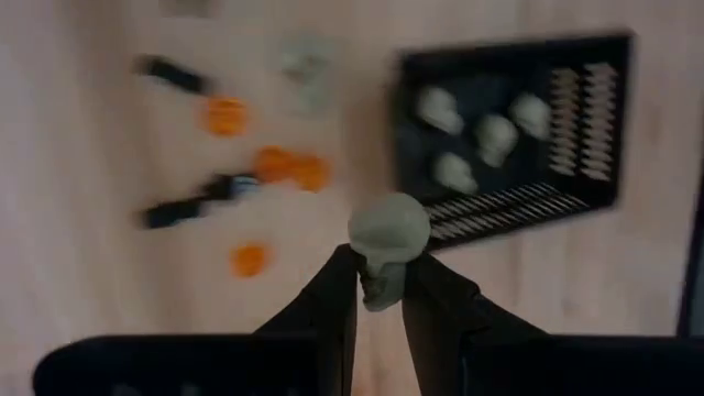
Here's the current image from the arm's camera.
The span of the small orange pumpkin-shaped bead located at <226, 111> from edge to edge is 2.4 centimetres.
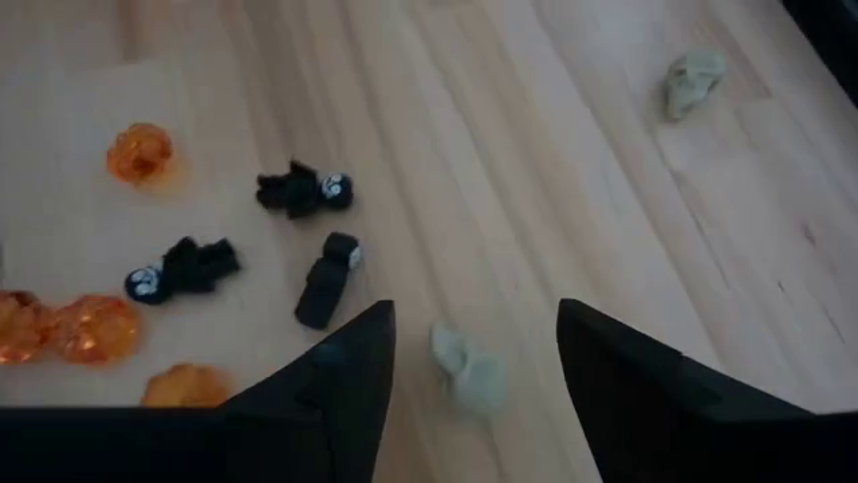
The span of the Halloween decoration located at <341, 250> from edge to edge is 1.3 centimetres.
